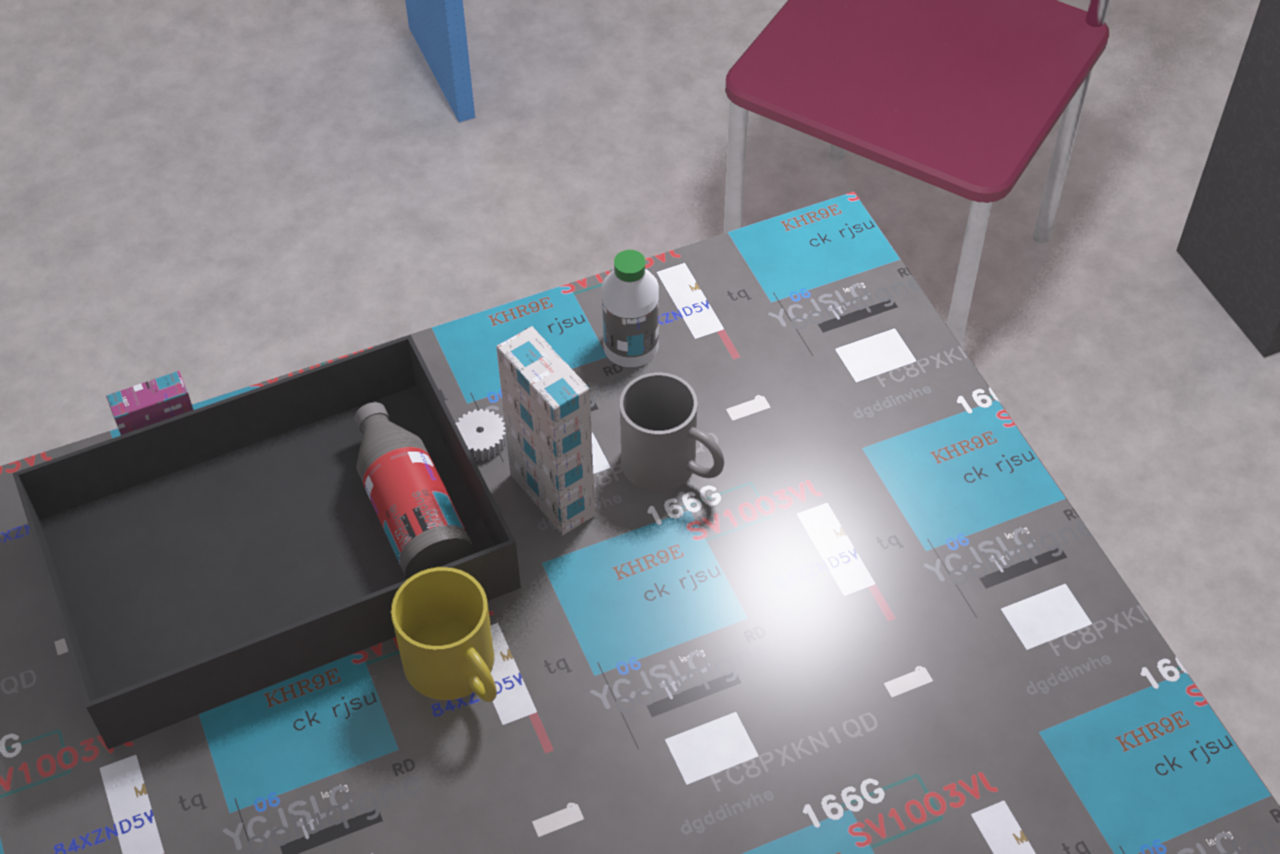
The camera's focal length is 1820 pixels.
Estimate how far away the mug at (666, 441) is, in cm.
171.0
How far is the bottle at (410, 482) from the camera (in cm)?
159.2
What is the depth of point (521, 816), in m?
1.504
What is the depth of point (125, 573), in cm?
164.6
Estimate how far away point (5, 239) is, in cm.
302.7
